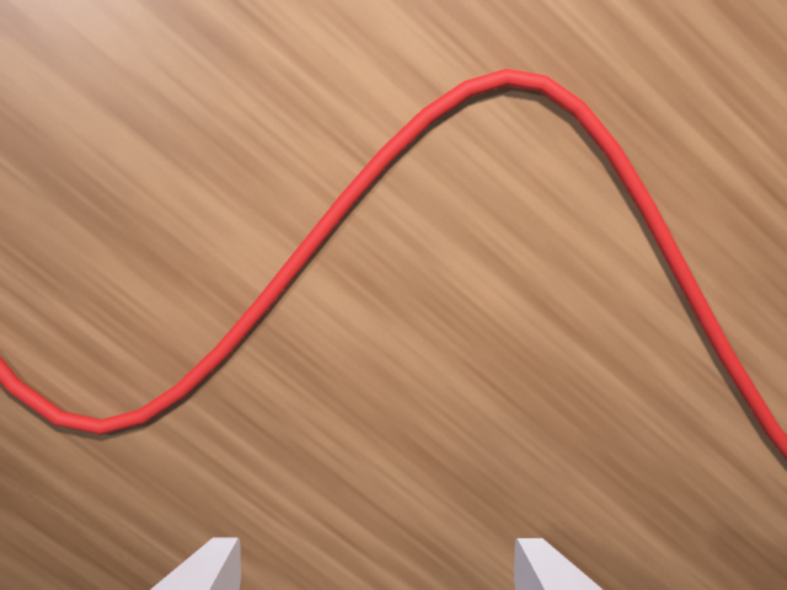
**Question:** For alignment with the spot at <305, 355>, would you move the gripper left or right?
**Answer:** left

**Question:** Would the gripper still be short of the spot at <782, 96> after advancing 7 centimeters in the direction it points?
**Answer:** yes

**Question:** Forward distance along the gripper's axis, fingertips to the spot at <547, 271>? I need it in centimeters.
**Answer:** 12.1 centimeters

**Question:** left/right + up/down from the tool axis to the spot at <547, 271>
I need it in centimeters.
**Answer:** 5.5 centimeters to the right and 3.3 centimeters up

